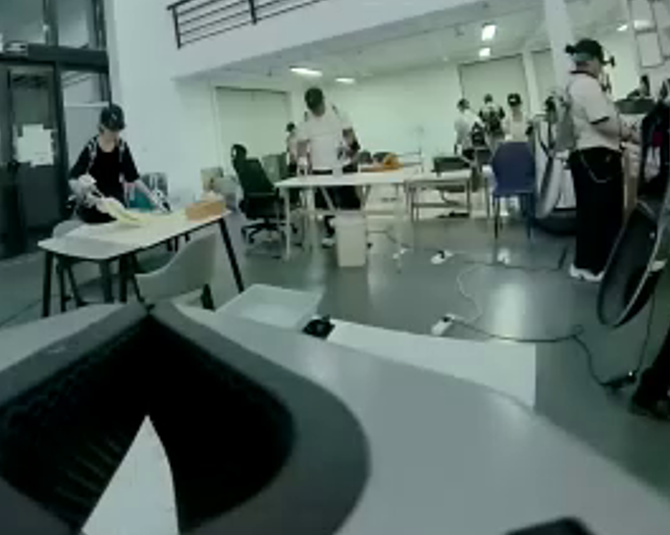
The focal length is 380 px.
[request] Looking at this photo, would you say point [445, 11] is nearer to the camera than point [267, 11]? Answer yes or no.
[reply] Yes
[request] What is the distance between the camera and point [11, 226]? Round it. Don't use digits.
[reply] Twelve feet
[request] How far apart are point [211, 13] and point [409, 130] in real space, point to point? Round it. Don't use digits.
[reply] Sixteen feet
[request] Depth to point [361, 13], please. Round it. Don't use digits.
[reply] Fourteen feet
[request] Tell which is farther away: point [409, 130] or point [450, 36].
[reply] Point [409, 130]
